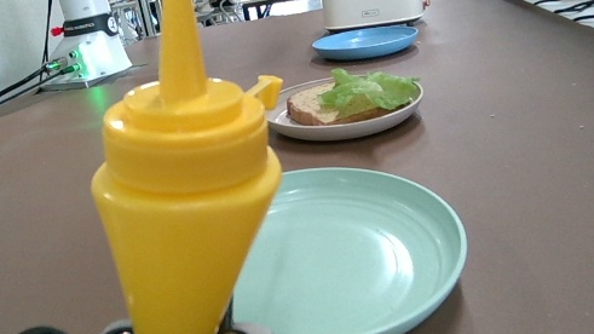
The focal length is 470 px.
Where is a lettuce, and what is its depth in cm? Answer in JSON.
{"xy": [352, 96], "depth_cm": 49.0}
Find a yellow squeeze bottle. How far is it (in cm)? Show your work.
Location: (186, 184)
Edge pixels: (98, 170), (259, 224)
Apparent size = √((259 − 98)² + (224 − 170)²) = 170 px
True size ≈ 3.6 cm
Distance = focal length × true size ÷ apparent size = 470 × 3.6 ÷ 170 = 10.0 cm
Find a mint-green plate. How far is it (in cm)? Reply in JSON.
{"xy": [358, 253], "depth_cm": 31.6}
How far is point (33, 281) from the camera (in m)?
0.37
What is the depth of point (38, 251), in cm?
41.2
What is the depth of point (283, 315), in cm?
27.4
